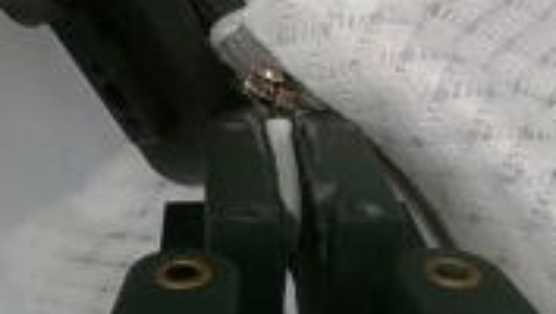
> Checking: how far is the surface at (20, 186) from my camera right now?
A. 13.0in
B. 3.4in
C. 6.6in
C
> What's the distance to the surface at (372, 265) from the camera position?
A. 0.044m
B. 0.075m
B
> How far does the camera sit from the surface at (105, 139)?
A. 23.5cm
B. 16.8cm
B
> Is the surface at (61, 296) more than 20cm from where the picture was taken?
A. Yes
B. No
B
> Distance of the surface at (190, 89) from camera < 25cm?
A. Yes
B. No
A
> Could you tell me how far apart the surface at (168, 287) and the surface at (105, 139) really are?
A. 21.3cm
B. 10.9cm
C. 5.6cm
B
